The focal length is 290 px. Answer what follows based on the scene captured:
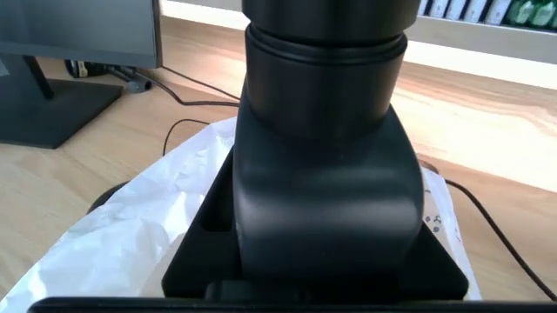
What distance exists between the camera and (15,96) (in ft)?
1.59

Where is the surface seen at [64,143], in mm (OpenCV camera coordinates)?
(-316, -18, 417)

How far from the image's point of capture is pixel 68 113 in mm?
457

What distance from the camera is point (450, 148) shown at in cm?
41.2

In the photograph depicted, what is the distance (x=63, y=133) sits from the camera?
418 millimetres

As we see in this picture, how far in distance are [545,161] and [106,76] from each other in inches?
29.38

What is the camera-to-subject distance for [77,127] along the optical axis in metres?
0.43

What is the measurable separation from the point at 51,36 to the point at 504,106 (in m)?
0.60

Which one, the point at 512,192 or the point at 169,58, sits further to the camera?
the point at 169,58

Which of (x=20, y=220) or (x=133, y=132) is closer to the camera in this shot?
(x=20, y=220)

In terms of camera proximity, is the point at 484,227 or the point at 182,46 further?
the point at 182,46

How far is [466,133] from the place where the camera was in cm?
39.1

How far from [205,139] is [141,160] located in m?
0.24

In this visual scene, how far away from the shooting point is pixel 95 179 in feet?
1.20

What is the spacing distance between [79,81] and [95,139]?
0.626ft

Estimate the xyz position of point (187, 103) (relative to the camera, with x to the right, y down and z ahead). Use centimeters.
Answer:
(-16.5, -9.6, 51.8)

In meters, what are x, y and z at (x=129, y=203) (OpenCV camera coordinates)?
(-0.084, 0.027, 0.160)

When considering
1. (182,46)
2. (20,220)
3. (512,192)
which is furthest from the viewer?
(182,46)

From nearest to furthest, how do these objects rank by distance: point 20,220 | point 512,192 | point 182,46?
point 20,220, point 512,192, point 182,46

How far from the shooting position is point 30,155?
1.289 ft

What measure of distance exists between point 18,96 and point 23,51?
0.13 m

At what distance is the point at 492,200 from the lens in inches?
14.87
